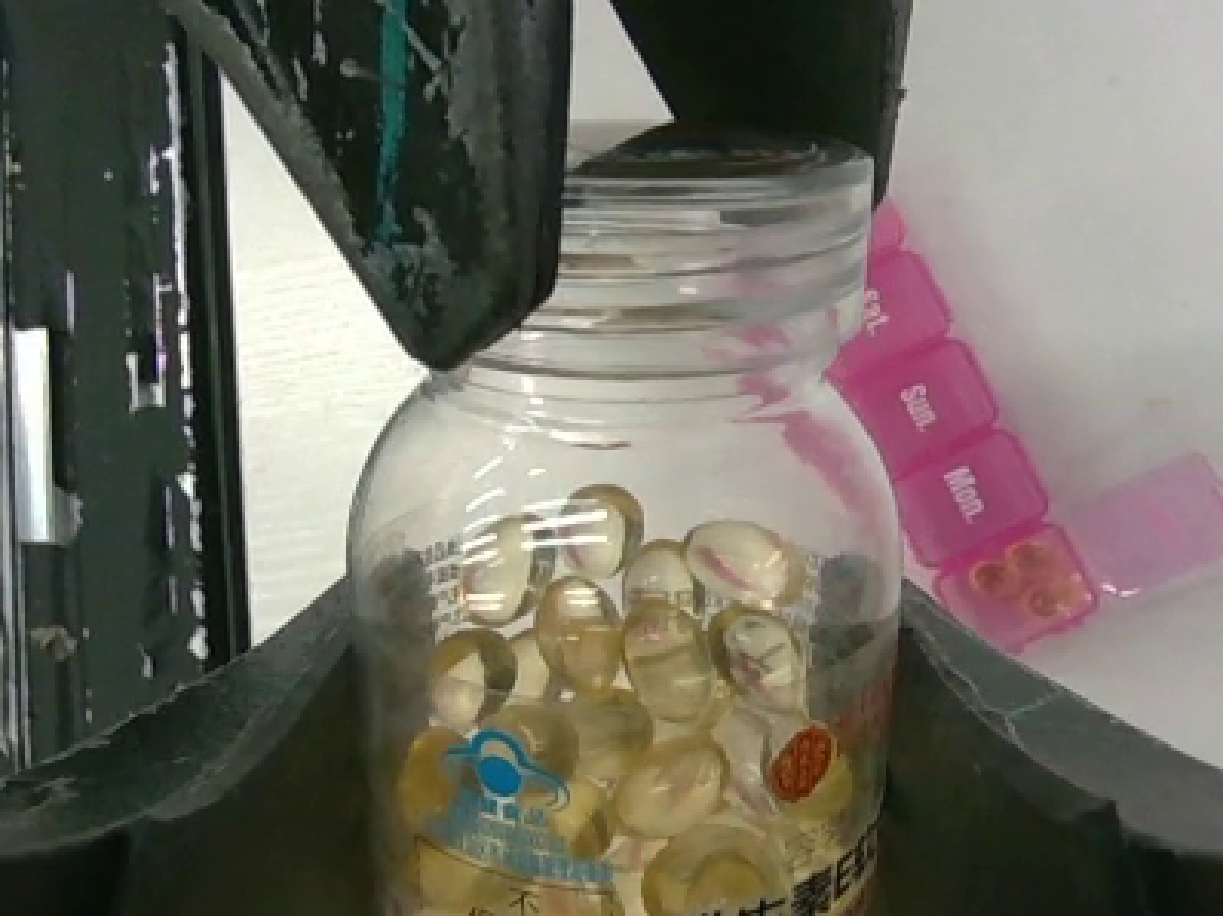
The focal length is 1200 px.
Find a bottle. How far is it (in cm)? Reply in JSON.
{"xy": [626, 546], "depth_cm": 9.6}
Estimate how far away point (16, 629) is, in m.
0.369
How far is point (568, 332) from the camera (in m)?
0.092
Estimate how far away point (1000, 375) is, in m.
0.351
